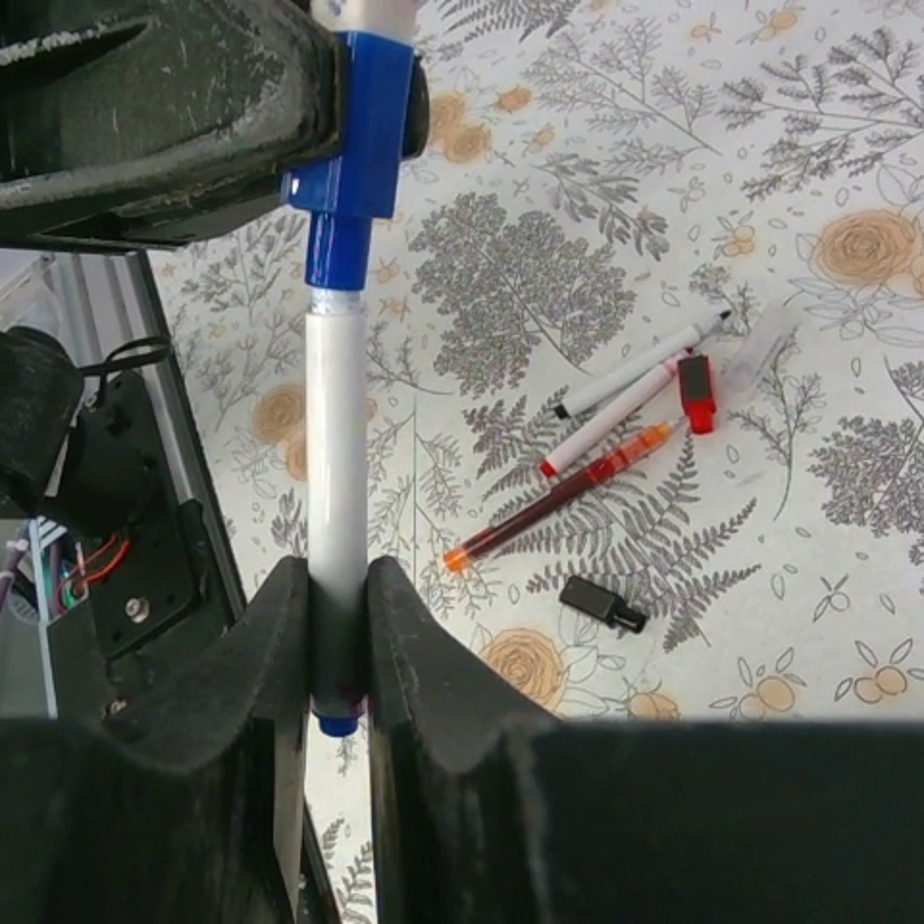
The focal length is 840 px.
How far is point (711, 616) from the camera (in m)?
0.324
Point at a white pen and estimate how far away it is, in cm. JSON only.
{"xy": [335, 439], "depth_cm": 12.1}
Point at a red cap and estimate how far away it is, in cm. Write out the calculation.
Position in the image: (697, 395)
Edge pixels: (691, 356), (703, 434)
Size in pixels = √((703 - 691)² + (434 - 356)²) = 79 px
Physical size ≈ 3.5 cm
Depth = focal length · physical size / size in pixels = 840 · 3.5 / 79 = 37.2 cm
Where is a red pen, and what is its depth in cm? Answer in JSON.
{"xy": [561, 497], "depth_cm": 37.1}
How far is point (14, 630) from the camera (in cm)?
52.5
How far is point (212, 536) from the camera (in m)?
0.484
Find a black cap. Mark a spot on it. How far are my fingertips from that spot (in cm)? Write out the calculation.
Where the fingertips would meet: pixel (338, 574), depth ≈ 14.9 cm
Black cap: pixel (603, 605), depth ≈ 33.5 cm
Ahead = object depth - fingertip depth = 33.5 - 14.9 = 18.6 cm
Right of the fingertips ≈ 10.6 cm
Down from the fingertips ≈ 3.6 cm
Straight-line distance = √(ahead² + right² + down²) = √(18.6² + 10.6² + 3.6²) = 21.7 cm
